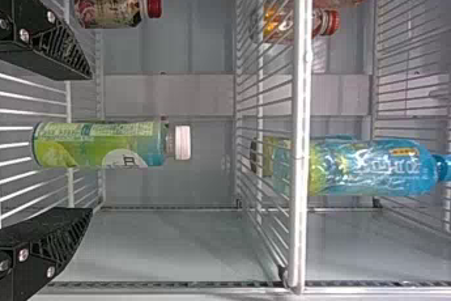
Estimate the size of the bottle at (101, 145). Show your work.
True size ~ 17.7 cm
Endpoints: (33, 145), (190, 145)
Size in the image = 190 - 33 = 157 px
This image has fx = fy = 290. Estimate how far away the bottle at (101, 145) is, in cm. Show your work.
Distance from the camera = focal length * true size / size in the image = 290 * 17.7 / 157 = 32.7 cm
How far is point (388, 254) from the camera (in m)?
0.38
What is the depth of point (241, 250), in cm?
38.9
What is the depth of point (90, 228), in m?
0.47
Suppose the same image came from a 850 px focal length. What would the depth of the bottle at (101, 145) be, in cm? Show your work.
Distance from the camera = focal length * true size / size in the image = 850 * 17.7 / 157 = 95.8 cm
